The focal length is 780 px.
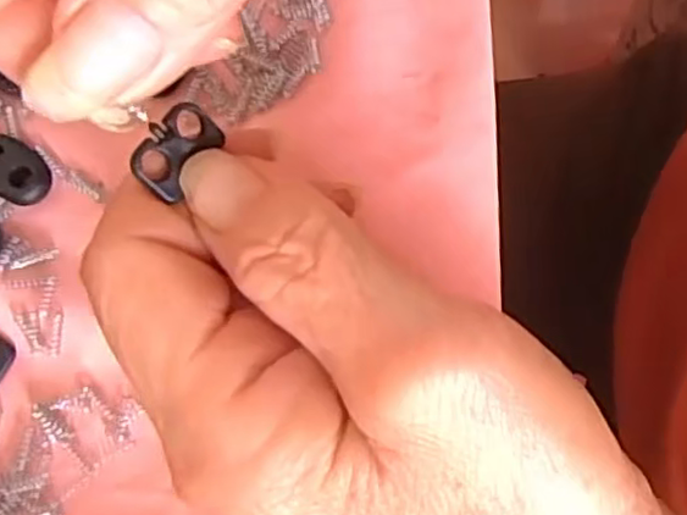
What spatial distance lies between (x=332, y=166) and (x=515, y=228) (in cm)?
19.0

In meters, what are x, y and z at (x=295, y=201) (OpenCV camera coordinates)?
(-0.008, -0.009, 0.135)

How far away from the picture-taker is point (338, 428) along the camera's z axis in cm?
12.2

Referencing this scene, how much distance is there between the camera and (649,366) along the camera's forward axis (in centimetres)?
29.6

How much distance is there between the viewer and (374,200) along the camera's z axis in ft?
0.677

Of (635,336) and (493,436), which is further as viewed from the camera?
(635,336)

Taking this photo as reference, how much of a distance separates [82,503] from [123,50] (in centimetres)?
11.5

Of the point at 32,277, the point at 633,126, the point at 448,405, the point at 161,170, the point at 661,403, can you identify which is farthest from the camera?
the point at 633,126

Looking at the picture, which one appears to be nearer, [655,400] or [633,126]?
[655,400]

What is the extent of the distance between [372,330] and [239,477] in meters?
0.031

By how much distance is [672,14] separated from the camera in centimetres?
79.5

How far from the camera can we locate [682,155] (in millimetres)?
328

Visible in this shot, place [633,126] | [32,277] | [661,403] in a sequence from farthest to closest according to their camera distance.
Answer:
1. [633,126]
2. [661,403]
3. [32,277]

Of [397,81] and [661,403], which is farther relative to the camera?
[661,403]

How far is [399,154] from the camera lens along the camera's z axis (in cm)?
21.0

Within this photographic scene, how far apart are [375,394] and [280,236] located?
0.032 m

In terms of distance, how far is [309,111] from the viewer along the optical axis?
0.695 ft

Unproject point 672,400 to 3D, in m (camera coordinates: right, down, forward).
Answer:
(0.121, 0.053, 0.278)

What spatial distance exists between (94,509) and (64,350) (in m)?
0.041

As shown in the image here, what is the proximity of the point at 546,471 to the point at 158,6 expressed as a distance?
96 millimetres

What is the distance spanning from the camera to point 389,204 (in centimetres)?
20.6

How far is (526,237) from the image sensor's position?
14.66 inches

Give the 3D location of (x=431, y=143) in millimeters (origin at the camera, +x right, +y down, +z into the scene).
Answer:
(24, -30, 211)
